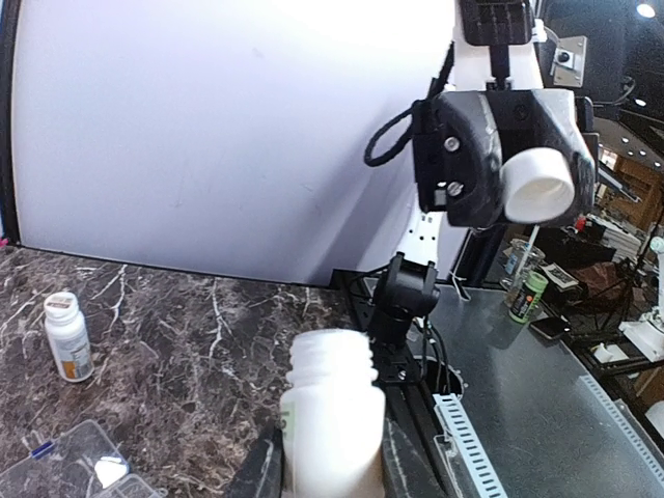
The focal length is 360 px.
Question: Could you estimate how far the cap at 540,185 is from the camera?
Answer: 8.7 centimeters

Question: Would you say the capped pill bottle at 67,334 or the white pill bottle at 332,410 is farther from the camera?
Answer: the capped pill bottle

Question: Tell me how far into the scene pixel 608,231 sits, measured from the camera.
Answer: 298.3 centimeters

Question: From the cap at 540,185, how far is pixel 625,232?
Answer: 439.1 centimeters

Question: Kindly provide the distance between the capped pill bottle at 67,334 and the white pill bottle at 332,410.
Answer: 36.7 centimeters

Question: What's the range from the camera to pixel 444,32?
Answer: 54.2 centimeters

